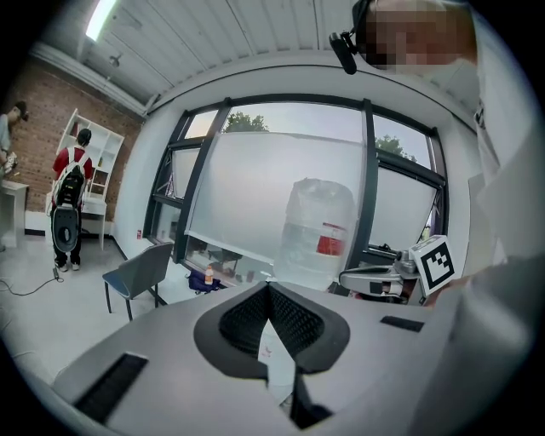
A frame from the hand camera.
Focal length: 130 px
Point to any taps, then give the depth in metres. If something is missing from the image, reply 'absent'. absent
Pick the nearer of the point at <232, 111> and the point at <282, 138>. Reply in plain English. Closer: the point at <282, 138>
Less than 0.2 meters between the lens and the bottle @ <318, 234>? If something is missing from the image, reply 'absent'. no
